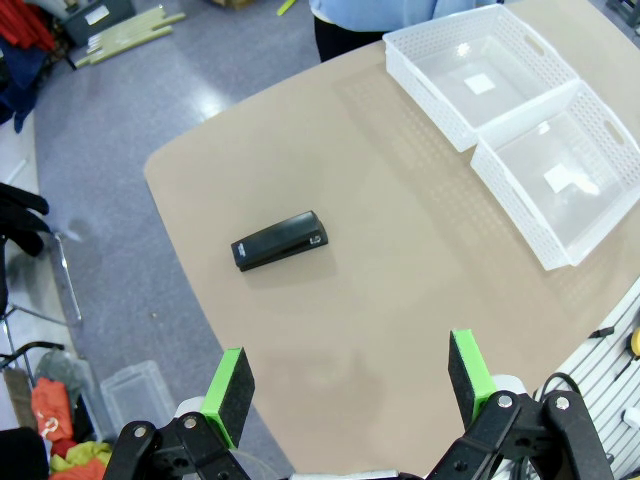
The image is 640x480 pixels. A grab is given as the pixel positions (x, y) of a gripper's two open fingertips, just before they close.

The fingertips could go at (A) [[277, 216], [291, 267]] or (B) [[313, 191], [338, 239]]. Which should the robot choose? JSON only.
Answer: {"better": "A", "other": "slips"}

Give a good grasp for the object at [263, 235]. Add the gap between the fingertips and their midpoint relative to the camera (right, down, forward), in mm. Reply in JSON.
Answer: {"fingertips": [[270, 219], [297, 265]], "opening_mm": 71, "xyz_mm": [-47, -5, 453]}

